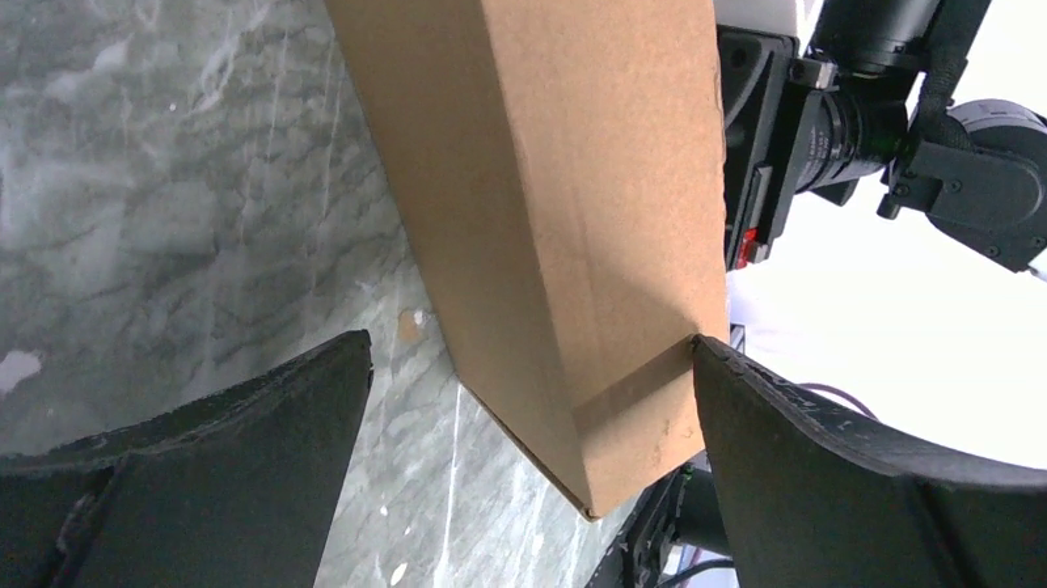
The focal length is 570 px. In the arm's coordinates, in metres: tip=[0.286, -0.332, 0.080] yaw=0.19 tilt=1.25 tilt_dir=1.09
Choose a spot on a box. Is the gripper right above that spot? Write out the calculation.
Box: pixel (536, 64)
Where the gripper would land: (529, 343)
Error right in the image ≈ -0.037 m
Error up in the image ≈ 0.059 m
Image right, in the arm's axes = (cos(yaw), sin(yaw)) = (cos(0.19), sin(0.19)) = (0.982, 0.189)
Image up, in the arm's axes = (-sin(yaw), cos(yaw)) = (-0.189, 0.982)
Move = error right · image right + error up · image up = -0.037 · (0.982, 0.189) + 0.059 · (-0.189, 0.982) = (-0.047, 0.051) m
New position = tip + move = (0.286, -0.332) + (-0.047, 0.051) = (0.239, -0.281) m
Distance to move = √((-0.047)² + 0.051²) = 0.069 m
Lined up (within 0.02 m)? 0.069 ≥ 0.02, so no
